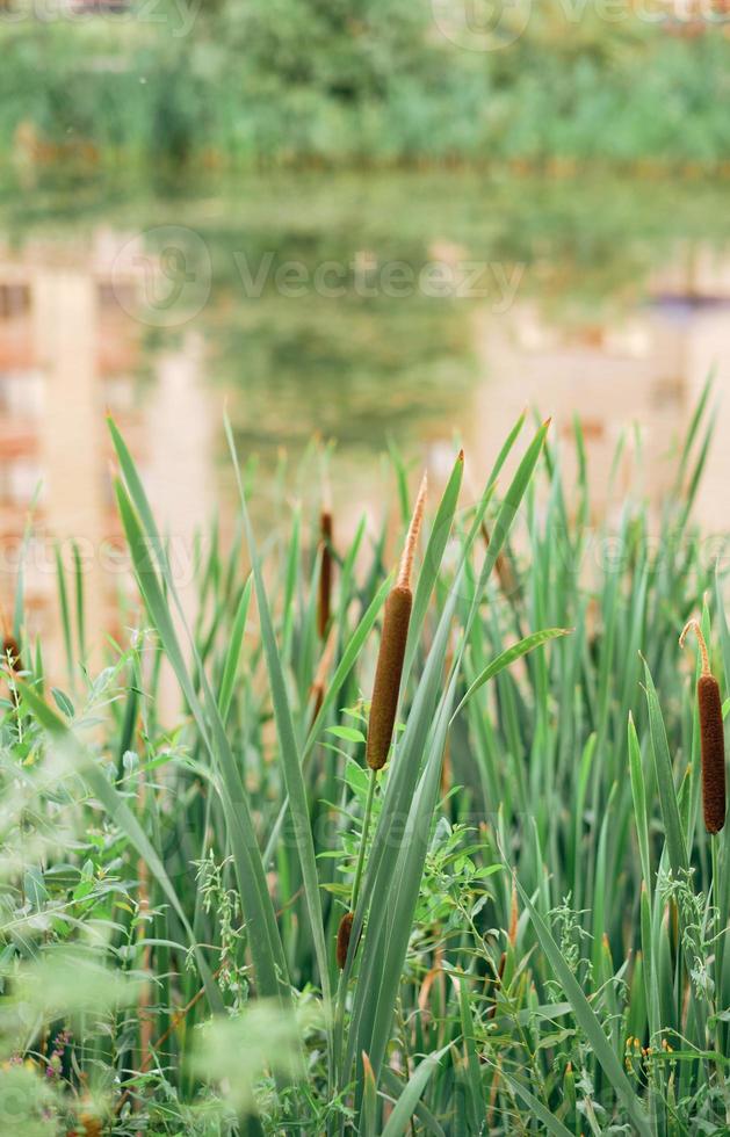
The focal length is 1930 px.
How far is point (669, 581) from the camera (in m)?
2.20
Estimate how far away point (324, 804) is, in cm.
210.2
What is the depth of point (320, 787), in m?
2.10
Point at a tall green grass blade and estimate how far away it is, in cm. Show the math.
Location: (286, 743)
Edge pixels: (225, 422), (327, 1007)
Size in the image = √((327 − 225)² + (1007 − 422)²) = 594 px
True size ≈ 57.0 cm
Distance = focal length × true size ÷ size in the image = 1930 × 57.0 ÷ 594 = 185.2 cm
